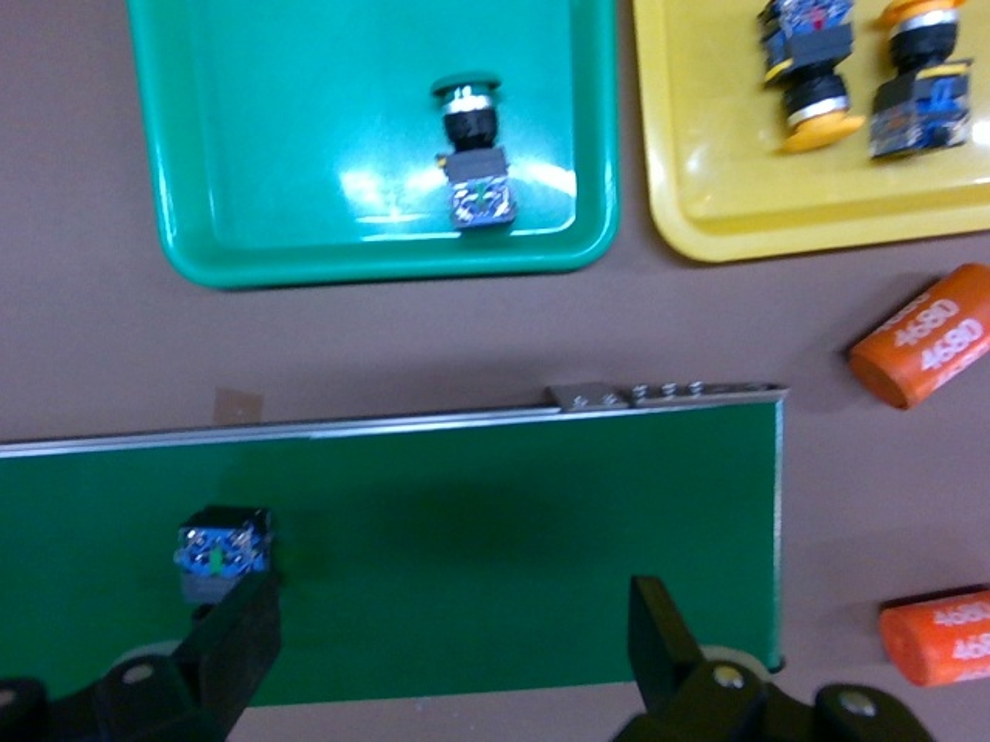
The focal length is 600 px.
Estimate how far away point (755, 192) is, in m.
0.345
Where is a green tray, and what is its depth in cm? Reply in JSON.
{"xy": [294, 119], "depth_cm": 33.9}
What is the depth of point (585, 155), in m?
0.333
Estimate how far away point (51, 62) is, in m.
0.334
